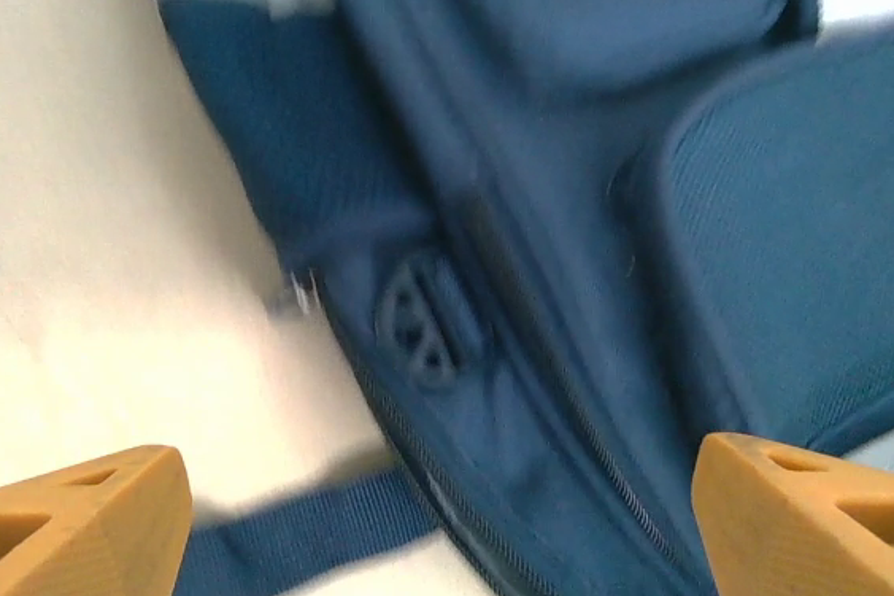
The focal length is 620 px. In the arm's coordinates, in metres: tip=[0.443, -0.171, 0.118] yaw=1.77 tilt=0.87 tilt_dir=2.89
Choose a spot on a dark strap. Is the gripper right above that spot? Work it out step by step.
Dark strap: at (296, 539)
Going straight down, the gripper lands at: (285, 451)
Offset right in the picture ≈ 0.005 m
Offset up in the picture ≈ -0.022 m
Picture right, in the arm's axes = (cos(yaw), sin(yaw)) = (cos(1.77), sin(1.77)) = (-0.198, 0.980)
Picture up, in the arm's axes = (-sin(yaw), cos(yaw)) = (-0.980, -0.198)
Move = offset right × picture right + offset up × picture up = 0.005 × (-0.198, 0.980) + (-0.022) × (-0.980, -0.198) = (0.021, 0.009) m
Goal = tip + move = (0.443, -0.171) + (0.021, 0.009) = (0.464, -0.162) m
Length of the move = √(0.021² + 0.009²) = 0.023 m
Lined up (within 0.02 m)? 0.023 ≥ 0.02, so no
